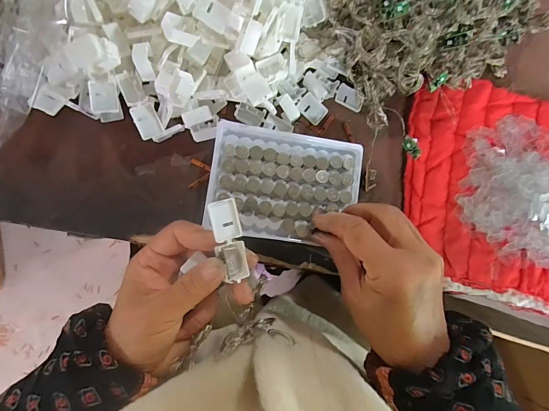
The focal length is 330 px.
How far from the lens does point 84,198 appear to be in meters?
0.287

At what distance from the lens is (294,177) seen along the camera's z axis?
0.286 metres

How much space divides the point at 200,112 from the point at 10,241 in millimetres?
919

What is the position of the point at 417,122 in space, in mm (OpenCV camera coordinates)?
(139, -81, 325)

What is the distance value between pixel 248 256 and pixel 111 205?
142mm

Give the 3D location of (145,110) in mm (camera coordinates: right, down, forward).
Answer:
(-107, -79, 272)

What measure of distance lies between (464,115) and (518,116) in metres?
0.060

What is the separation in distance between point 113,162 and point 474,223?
349mm

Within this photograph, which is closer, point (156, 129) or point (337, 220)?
point (337, 220)

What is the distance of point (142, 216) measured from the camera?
294 mm

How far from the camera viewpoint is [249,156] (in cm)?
28.2

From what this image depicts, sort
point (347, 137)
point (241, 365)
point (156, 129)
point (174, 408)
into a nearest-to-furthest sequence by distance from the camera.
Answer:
1. point (174, 408)
2. point (241, 365)
3. point (156, 129)
4. point (347, 137)

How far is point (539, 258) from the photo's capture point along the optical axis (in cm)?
33.5

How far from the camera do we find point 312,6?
0.273 meters

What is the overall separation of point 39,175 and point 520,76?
18.99 inches

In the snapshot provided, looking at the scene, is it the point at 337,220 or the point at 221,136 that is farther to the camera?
the point at 221,136

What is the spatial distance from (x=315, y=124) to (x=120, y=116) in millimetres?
180

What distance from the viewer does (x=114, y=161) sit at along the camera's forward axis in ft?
0.962

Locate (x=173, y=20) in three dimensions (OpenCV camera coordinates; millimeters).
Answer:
(-77, -142, 251)

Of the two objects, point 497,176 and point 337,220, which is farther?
point 497,176

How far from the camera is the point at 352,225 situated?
0.237 m

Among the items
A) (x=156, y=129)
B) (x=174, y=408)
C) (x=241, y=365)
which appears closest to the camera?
(x=174, y=408)

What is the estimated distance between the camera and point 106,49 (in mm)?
244
